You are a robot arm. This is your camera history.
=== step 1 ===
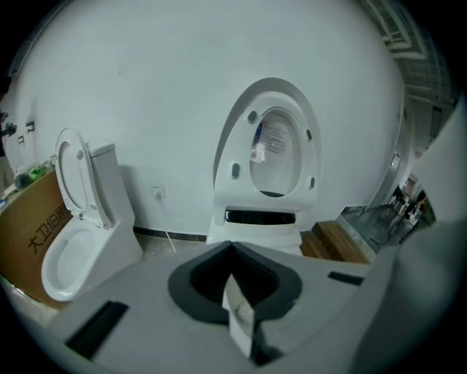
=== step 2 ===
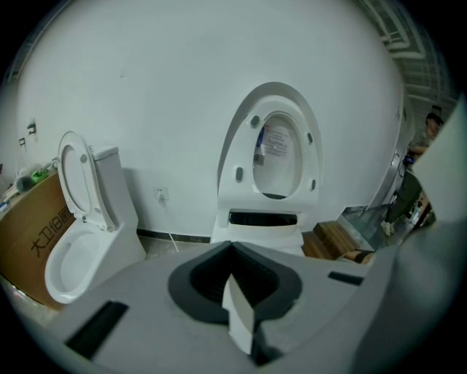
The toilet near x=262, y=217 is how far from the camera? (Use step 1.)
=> 39.2 cm
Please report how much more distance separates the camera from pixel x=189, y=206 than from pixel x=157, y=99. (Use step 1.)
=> 27.6 cm
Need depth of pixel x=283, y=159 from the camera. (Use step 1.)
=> 40.7 cm
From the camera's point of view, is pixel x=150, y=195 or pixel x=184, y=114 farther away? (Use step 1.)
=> Pixel x=150, y=195
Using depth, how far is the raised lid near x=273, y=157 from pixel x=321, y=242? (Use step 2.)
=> 98.3 cm
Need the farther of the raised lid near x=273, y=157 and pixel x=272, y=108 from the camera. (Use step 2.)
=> The raised lid near x=273, y=157
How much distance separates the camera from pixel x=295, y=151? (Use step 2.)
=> 39.7 cm
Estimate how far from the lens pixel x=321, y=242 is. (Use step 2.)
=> 78.5 cm
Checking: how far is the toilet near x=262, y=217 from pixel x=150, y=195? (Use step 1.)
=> 59.7 cm
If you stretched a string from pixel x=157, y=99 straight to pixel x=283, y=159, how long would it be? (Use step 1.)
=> 57.0 cm
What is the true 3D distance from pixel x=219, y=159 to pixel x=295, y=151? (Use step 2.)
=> 31.1 cm
